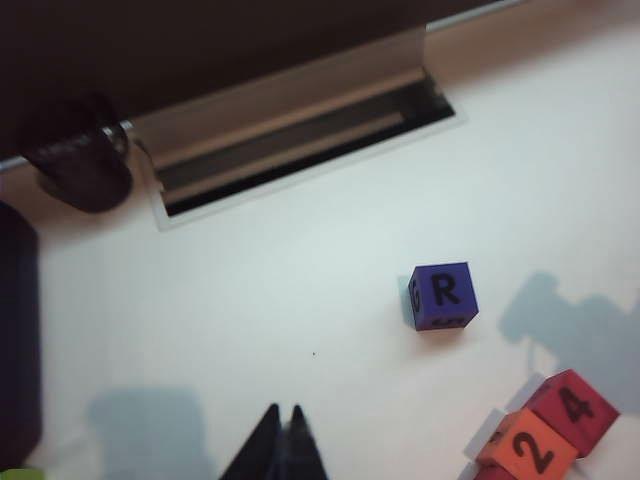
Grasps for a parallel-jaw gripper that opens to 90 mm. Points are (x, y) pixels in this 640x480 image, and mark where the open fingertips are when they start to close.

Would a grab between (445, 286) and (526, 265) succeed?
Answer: No

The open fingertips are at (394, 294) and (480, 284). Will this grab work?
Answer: Yes

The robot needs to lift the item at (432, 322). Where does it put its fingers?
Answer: [[399, 297], [479, 302]]

